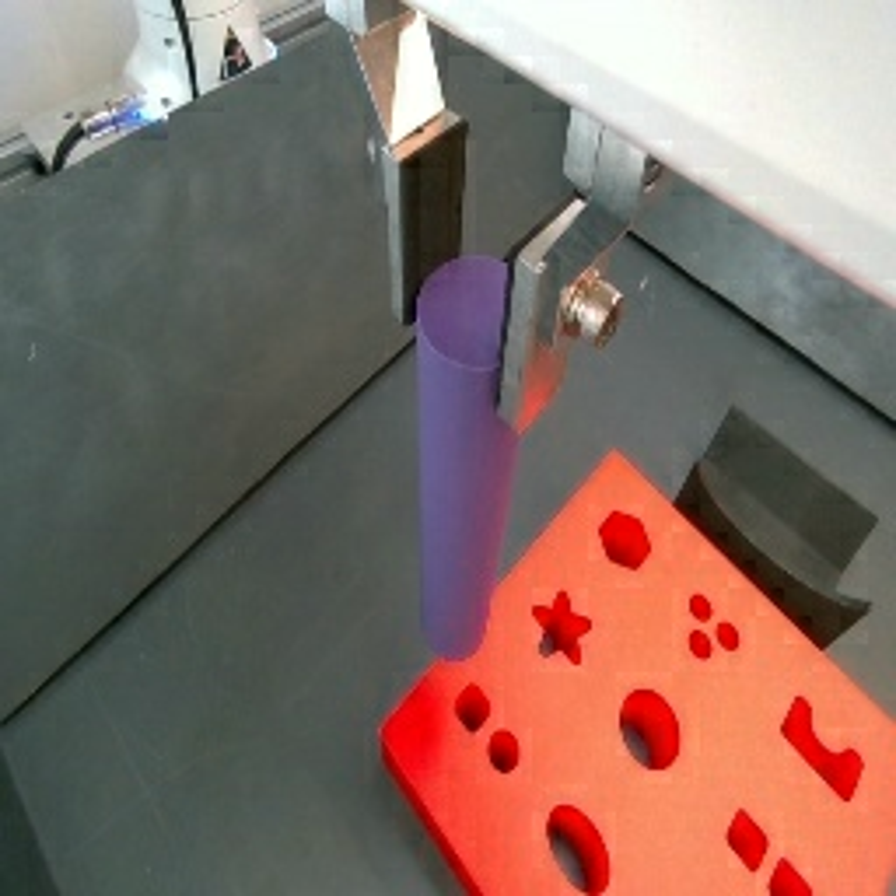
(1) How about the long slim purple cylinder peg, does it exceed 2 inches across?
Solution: No.
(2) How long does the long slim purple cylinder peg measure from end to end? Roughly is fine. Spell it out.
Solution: Six inches.
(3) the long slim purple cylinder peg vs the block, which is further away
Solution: The block.
